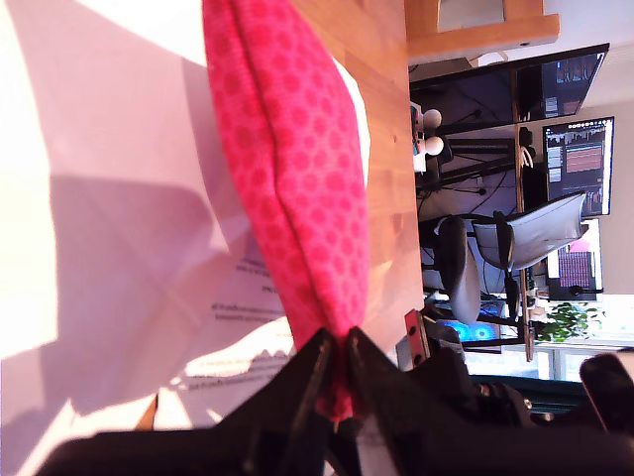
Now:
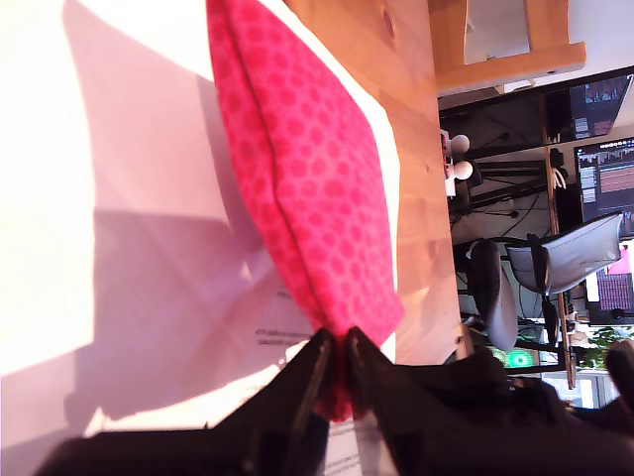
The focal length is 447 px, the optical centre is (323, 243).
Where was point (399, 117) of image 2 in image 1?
[367, 82]
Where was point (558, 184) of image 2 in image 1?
[525, 163]
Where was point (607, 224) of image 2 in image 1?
[571, 203]
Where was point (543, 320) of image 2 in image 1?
[505, 296]
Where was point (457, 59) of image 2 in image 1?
[430, 26]
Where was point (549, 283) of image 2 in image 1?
[512, 259]
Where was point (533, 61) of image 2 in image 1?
[507, 32]
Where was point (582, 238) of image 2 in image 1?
[547, 216]
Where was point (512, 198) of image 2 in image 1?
[481, 176]
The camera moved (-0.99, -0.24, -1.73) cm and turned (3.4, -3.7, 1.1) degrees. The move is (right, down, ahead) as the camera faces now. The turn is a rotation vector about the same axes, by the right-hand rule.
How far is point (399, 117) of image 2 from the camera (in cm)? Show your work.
Match in image 1: (367, 82)
Lens distortion: small
Corrected for the turn = (367, 82) rotated by (-3.4, 3.7, -1.1) degrees = (392, 109)
Shift in y = 109 - 117 = -8 px, too small to triangulate
Estimated depth ≈ 43.9 cm
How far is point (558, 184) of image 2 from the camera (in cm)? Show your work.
Match in image 1: (525, 163)
Lens distortion: small
Corrected for the turn = (525, 163) rotated by (-3.4, 3.7, -1.1) degrees = (557, 184)
Shift in x = 557 - 558 = -1 px, too small to triangulate
Estimated depth ≈ 291.0 cm
